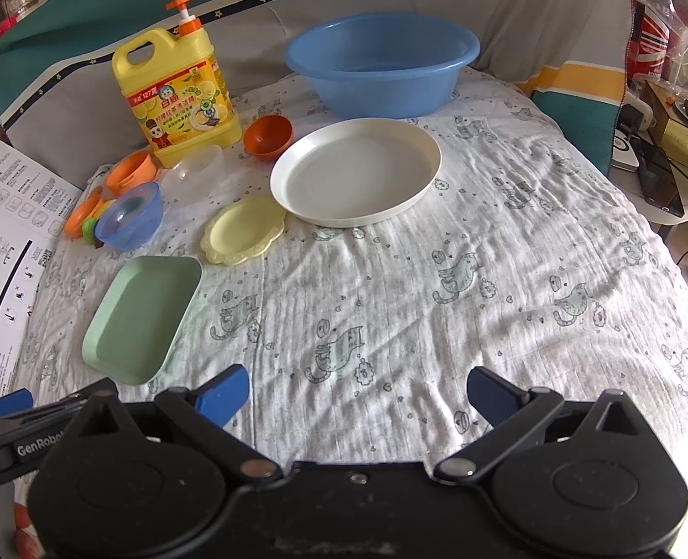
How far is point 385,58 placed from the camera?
503 mm

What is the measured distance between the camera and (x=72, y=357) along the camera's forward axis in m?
0.298

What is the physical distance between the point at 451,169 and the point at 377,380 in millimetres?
244

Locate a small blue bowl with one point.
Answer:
(129, 216)

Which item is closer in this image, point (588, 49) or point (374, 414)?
point (374, 414)

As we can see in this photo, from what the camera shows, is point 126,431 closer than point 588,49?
Yes

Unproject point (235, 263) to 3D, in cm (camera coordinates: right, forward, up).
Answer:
(-10.6, 32.0, 1.5)

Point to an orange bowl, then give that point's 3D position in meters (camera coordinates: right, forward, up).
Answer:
(268, 137), at (-0.101, 0.416, 0.189)

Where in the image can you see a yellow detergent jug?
(179, 94)

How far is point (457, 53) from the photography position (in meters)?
0.396

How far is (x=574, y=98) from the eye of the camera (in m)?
0.381

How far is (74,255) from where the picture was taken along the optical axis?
41.9 cm

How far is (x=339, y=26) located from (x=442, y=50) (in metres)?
0.177

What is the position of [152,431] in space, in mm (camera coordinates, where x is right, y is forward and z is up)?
(-54, 77, -42)

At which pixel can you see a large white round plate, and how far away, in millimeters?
[358, 173], 369 millimeters

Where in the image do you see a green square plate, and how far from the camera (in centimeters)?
(142, 314), 31.1 centimeters

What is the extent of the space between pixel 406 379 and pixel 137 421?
18.4 cm

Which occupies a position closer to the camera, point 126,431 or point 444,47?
point 126,431

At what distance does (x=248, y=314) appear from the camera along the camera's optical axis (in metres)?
0.285

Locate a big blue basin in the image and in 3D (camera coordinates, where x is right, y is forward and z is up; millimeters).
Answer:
(380, 60), at (60, 506, 388)

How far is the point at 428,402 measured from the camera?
8.38 inches

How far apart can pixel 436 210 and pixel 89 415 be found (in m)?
0.311

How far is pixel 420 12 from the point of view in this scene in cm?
43.9
